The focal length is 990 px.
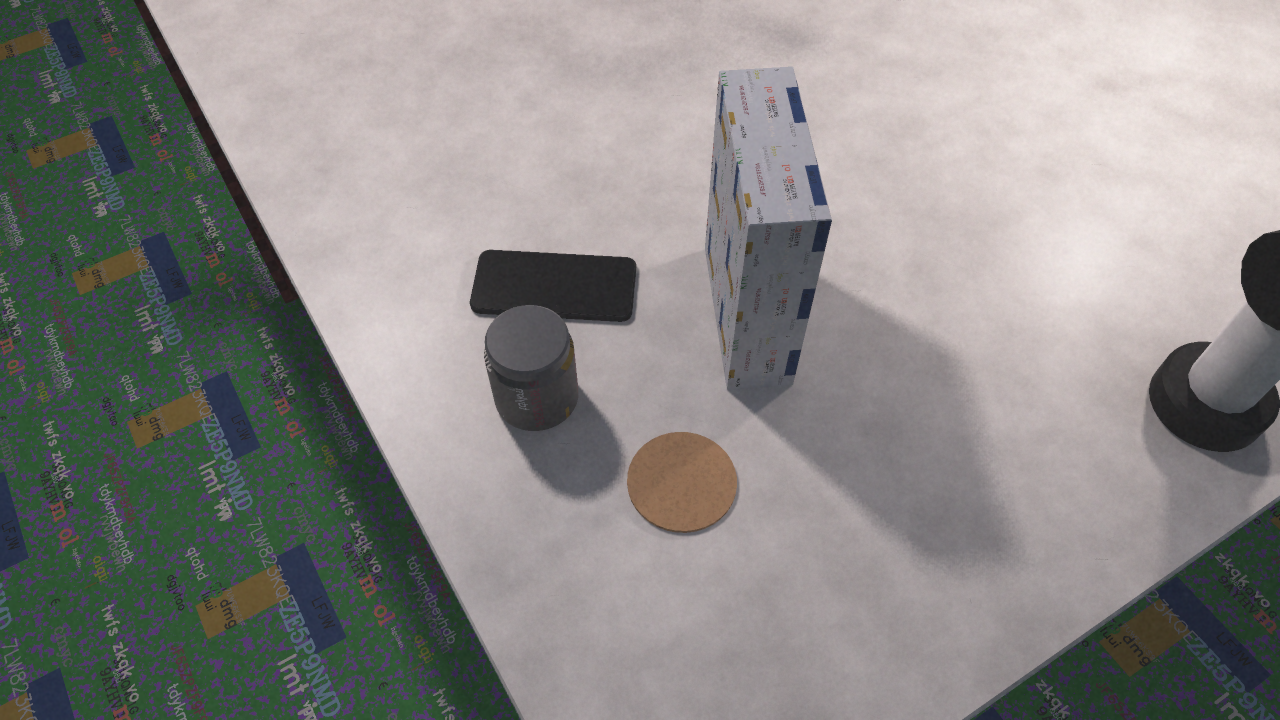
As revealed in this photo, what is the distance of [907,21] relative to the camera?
1185 mm

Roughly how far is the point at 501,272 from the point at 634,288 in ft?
0.43

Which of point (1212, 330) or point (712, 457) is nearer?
point (712, 457)

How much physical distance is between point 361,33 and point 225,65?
0.16m

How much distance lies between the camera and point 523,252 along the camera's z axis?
0.98 metres

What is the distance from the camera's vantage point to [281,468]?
1.70 m

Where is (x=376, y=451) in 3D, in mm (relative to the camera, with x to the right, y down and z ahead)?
(-455, 158, 1717)

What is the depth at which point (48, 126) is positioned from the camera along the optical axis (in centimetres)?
216.1

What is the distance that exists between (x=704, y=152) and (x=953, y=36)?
35.5 cm

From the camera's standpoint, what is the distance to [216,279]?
1.93 meters

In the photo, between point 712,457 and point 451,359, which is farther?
point 451,359

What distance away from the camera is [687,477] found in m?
0.85

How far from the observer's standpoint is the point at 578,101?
1.11 meters

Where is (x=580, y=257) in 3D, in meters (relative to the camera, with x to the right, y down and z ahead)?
(-0.058, -0.101, 0.976)

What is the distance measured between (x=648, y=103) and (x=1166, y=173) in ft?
1.82

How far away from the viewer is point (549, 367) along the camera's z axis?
2.635 feet

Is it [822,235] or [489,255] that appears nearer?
[822,235]
